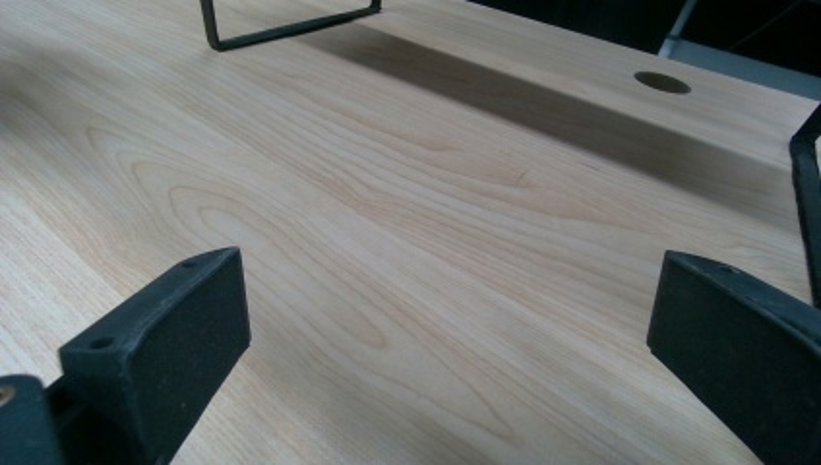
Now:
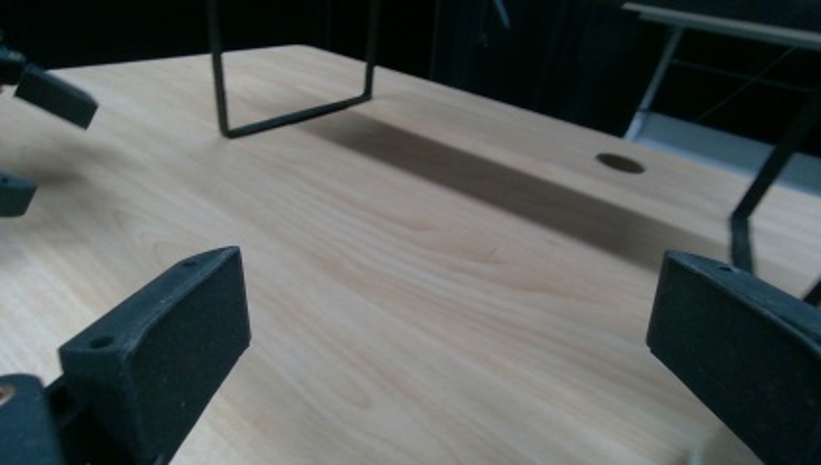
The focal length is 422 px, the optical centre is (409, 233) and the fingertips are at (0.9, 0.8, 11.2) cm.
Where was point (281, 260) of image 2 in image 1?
[280, 182]
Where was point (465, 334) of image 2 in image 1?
[494, 266]
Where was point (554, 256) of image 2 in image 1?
[592, 184]
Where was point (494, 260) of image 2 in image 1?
[525, 184]
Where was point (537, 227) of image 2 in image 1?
[571, 152]
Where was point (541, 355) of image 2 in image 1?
[580, 292]
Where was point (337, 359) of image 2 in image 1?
[347, 292]
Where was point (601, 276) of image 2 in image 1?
[645, 206]
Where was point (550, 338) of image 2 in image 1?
[593, 270]
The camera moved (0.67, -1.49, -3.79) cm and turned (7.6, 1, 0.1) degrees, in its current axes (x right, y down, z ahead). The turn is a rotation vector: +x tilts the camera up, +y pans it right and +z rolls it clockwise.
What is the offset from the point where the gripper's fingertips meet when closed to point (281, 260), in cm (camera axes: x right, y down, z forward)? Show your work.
In image 1: (280, 182)
Lens distortion: small
Corrected for the turn = (280, 182) rotated by (-7.6, -1, -0.1) degrees = (273, 238)
Shift in y = 238 − 260 = -22 px
Pixels from centre = 238 − 233 = 5 px
Depth = (focal length × move down − pixels from centre × move ahead) / shift = (422 × (-1.49) − 5 × (-3.79)) / (-22) = (-628.78 − (-18.95)) / (-22) = -609.83 / (-22) = 27.7 cm
Right of the camera = (x − centre x) × depth / focal length = (281 − 409) × 27.7 / 422 = -8.4 cm
Down from the camera = (y − centre y) × depth / focal length = (260 − 233) × 27.7 / 422 = 1.8 cm
Offset = (right, down, depth) − fingertips = (-8.4, 1.8, 27.7) − (0.9, 0.8, 11.2) = (-9.3, 1.0, 16.5) cm
Is that point where the fingertips would close? no
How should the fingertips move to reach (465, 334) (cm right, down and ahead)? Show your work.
In image 1: (494, 266)
Lens distortion: small
Corrected for the turn = (494, 266) rotated by (-7.6, -1, -0.1) degrees = (488, 323)
Shift in x = 488 − 465 = 23 px
Pixels from centre = 488 − 409 = 79 px
Depth = (focal length × move right − pixels from centre × move ahead) / shift = (422 × 0.67 − 79 × (-3.79)) / 23 = (282.74 − (-299.41)) / 23 = 582.15 / 23 = 25.3 cm
Right of the camera = (x − centre x) × depth / focal length = (465 − 409) × 25.3 / 422 = 3.4 cm
Down from the camera = (y − centre y) × depth / focal length = (334 − 233) × 25.3 / 422 = 6.1 cm
Offset = (right, down, depth) − fingertips = (3.4, 6.1, 25.3) − (0.9, 0.8, 11.2) = (2.5, 5.3, 14.1) cm
Is that point where the fingertips would close? no
